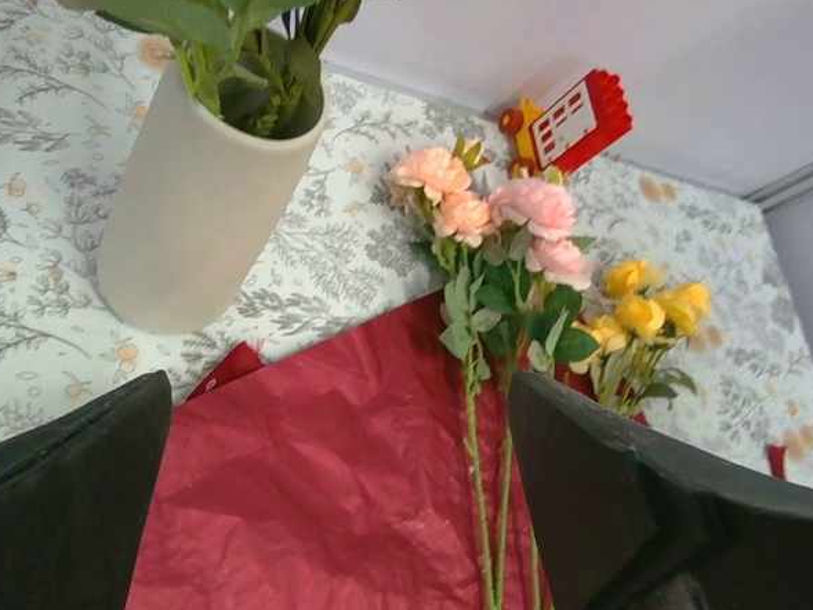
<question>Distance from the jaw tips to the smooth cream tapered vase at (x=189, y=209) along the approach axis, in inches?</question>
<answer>5 in.</answer>
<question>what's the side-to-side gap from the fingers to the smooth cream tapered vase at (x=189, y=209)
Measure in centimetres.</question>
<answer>Left by 7 cm.</answer>
